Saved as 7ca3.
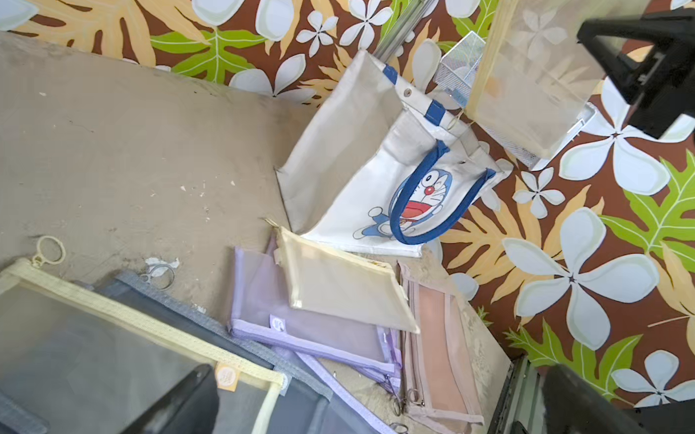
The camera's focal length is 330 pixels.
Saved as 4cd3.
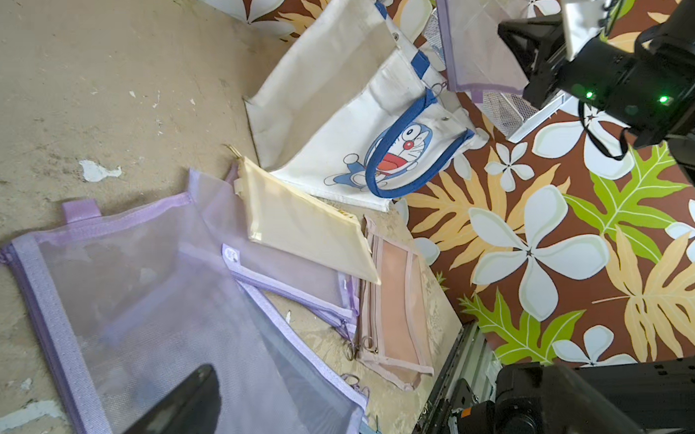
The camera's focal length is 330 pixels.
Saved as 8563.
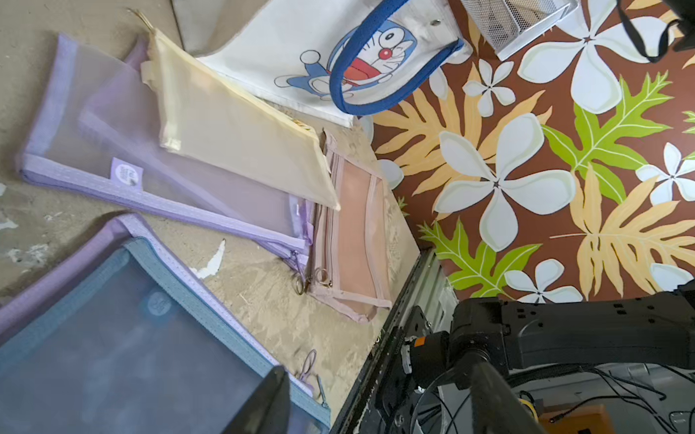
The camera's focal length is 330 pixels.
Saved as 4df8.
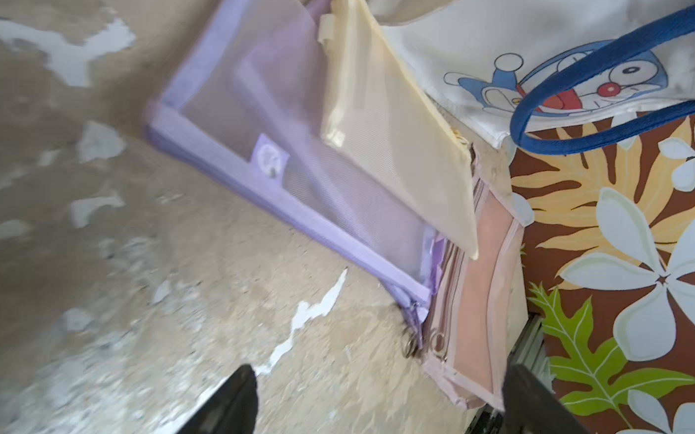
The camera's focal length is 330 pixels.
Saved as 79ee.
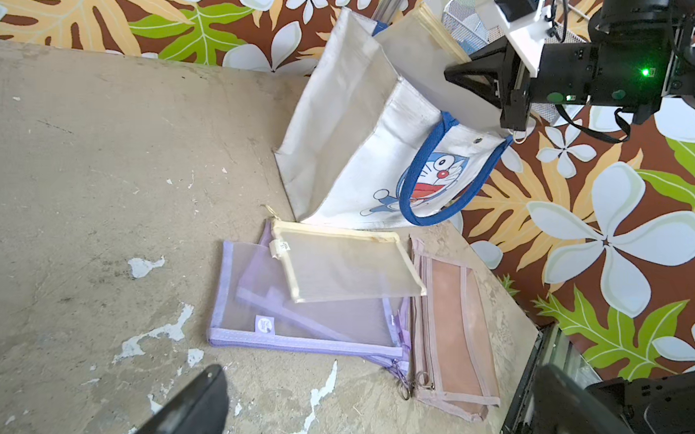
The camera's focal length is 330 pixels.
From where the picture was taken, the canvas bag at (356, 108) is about 41 cm away.
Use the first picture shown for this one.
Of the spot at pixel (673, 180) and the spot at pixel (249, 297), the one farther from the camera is the spot at pixel (673, 180).
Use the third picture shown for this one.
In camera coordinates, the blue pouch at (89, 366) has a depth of 21 cm.
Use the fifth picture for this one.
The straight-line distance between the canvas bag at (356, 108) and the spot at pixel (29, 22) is 41 cm.
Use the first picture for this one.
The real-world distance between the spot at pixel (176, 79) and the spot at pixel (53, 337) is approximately 41 cm.
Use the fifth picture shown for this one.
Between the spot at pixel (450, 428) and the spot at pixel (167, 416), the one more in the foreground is the spot at pixel (167, 416).
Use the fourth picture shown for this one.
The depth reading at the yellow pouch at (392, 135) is 23 cm.
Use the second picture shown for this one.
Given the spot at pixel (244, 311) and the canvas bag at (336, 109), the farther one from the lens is the canvas bag at (336, 109).
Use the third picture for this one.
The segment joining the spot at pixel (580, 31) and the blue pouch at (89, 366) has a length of 72 cm.
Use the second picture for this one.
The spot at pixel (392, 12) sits 78 cm from the camera.
